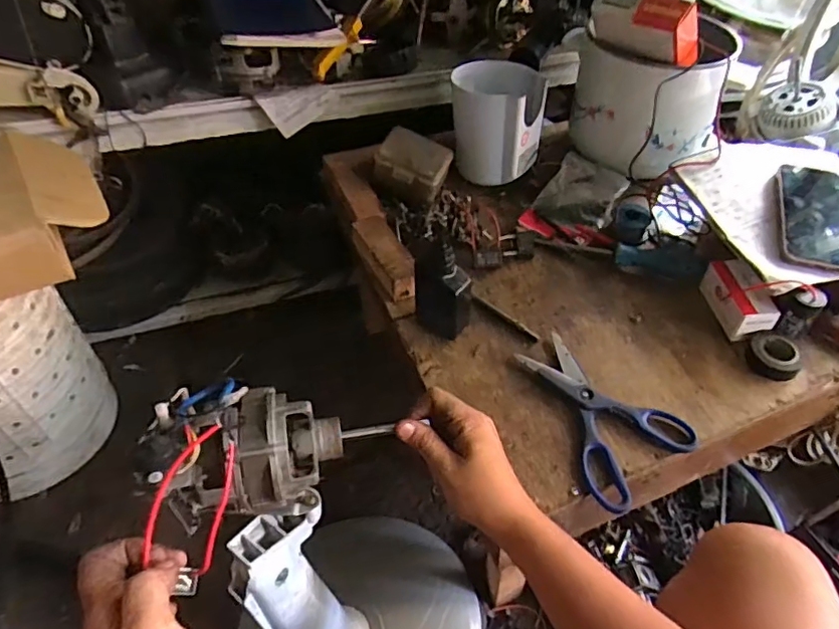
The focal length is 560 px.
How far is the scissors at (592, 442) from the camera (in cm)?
56.7
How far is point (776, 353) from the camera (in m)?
0.604
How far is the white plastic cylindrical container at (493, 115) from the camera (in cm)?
78.4
